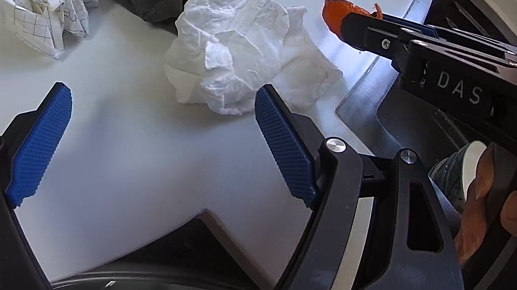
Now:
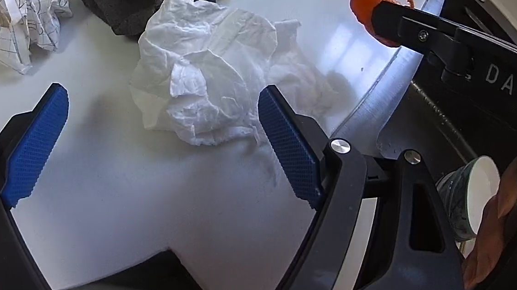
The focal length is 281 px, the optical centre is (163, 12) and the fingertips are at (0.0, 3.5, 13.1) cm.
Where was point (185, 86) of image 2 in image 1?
[217, 60]
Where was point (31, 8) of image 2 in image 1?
out of view
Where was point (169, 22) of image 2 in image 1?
[204, 5]
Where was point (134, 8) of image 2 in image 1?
out of view
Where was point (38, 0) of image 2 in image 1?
out of view
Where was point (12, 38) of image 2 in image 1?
[48, 24]
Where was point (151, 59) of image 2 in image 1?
[187, 37]
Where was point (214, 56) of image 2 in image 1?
[239, 34]
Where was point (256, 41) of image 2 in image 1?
[271, 24]
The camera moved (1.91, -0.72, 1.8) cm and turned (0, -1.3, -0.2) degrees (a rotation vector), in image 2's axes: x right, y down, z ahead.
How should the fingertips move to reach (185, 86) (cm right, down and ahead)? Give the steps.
In image 1: (217, 60)
Lens distortion: small
Corrected for the turn = (217, 60) rotated by (0, 1.3, 0.2) degrees = (223, 60)
Shift in x = 223 - 185 = 38 px
Pixels from centre = 223 - 163 = 60 px
Depth = (focal length * move right - pixels from centre * move ahead) / shift = (281 * 1.91 - 60 * 1.8) / 38 = (536.71 - 108) / 38 = 428.71 / 38 = 11.3 cm
Right of the camera = (x - centre x) * depth / focal length = (185 - 163) * 11.3 / 281 = 0.9 cm
Down from the camera = (y - centre y) * depth / focal length = (86 - 12) * 11.3 / 281 = 3.0 cm
From the fingertips = (right, down, depth) - fingertips = (0.9, 3.0, 11.3) - (0.0, 3.5, 13.1) = (0.9, -0.5, -1.8) cm
If I closed now, would that point be between the fingertips? yes
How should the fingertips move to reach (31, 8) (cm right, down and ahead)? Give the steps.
In image 1: out of view, so can't triangulate
Estimated depth: about 14.5 cm
Right of the camera: about -7.4 cm
Down from the camera: about -0.3 cm
From the fingertips = (right, down, depth) - fingertips = (-7.4, -0.3, 14.5) - (0.0, 3.5, 13.1) = (-7.4, -3.8, 1.4) cm
If I closed now, would that point be between the fingertips? no
